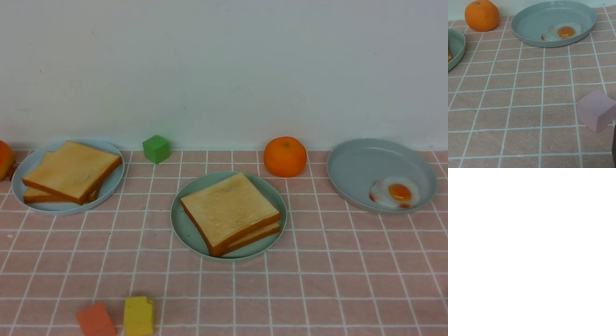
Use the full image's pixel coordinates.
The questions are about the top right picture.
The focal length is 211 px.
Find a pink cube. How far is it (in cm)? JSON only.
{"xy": [597, 109], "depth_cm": 25.3}
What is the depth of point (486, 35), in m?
0.49
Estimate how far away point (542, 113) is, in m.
0.30
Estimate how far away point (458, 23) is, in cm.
54.4
